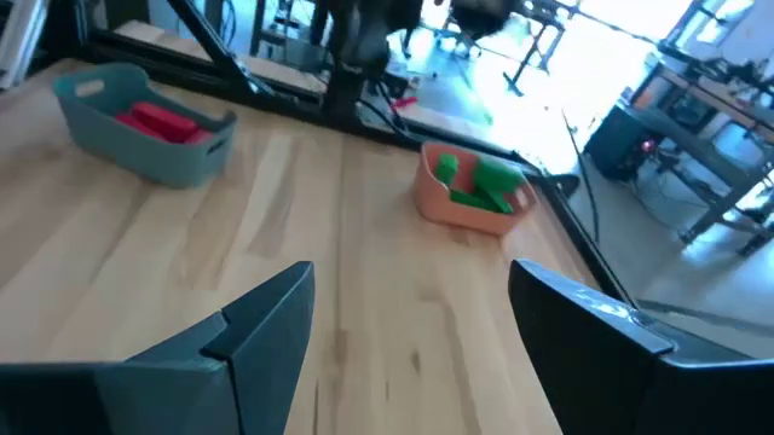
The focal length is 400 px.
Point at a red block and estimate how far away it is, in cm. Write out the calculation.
Position in the image: (171, 125)
Edge pixels: (132, 110), (191, 135)
Size in the image = √((191 - 132)² + (135 - 110)²) = 64 px
Actual size ≈ 6.9 cm
Distance = focal length × actual size / size in the image = 400 × 6.9 / 64 = 43.1 cm
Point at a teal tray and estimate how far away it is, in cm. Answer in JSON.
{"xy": [98, 92], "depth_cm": 40.5}
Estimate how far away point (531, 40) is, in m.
4.056
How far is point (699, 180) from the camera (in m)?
3.014
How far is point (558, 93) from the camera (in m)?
4.094
